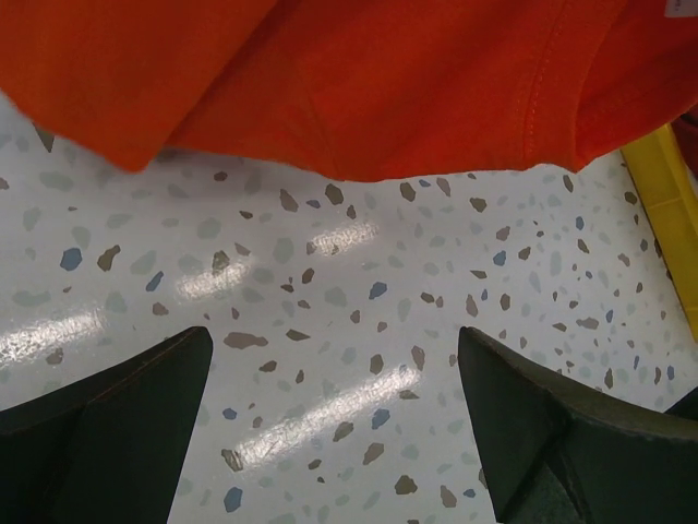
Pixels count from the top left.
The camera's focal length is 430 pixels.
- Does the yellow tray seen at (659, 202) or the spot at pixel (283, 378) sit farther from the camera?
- The yellow tray seen at (659, 202).
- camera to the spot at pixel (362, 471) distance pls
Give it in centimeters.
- About 32.4 centimeters.
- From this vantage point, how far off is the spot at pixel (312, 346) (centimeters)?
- About 32.8 centimeters.
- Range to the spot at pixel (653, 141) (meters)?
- About 0.460 meters.
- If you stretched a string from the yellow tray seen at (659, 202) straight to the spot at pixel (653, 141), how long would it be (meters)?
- About 0.069 meters.
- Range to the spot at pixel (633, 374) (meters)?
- About 0.445 meters.
